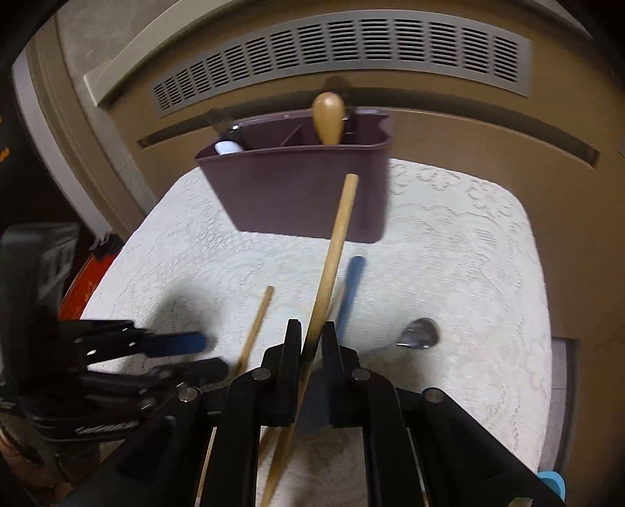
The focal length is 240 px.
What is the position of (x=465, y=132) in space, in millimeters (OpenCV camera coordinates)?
(187, -161, 214)

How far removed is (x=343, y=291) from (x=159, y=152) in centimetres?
51.1

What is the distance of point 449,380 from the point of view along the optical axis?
138mm

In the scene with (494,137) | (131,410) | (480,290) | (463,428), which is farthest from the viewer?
(494,137)

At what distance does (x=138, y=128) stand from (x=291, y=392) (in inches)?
23.67

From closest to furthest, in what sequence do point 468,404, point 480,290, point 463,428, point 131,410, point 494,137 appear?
point 463,428
point 131,410
point 468,404
point 480,290
point 494,137

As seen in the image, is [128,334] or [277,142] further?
[277,142]

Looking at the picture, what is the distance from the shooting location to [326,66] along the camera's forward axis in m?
0.214

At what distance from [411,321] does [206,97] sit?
0.411 meters

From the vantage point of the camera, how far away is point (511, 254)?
0.183 m

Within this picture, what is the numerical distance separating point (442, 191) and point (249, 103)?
293 mm

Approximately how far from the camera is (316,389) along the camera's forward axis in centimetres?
15.8

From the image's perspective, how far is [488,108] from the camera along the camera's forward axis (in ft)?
0.584

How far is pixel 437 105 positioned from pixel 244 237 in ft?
0.930

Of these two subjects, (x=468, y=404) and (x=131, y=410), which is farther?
(x=468, y=404)

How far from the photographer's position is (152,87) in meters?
0.280

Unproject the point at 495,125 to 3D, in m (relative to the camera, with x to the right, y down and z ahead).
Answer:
(0.224, -0.170, 0.190)

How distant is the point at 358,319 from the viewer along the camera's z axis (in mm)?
185

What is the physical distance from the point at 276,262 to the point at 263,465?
0.605 feet

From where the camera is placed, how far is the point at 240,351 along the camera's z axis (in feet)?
0.610

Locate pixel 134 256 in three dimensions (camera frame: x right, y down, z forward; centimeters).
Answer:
(-27.6, -1.2, 30.2)

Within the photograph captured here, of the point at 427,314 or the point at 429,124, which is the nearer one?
the point at 427,314

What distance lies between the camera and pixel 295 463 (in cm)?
12.4
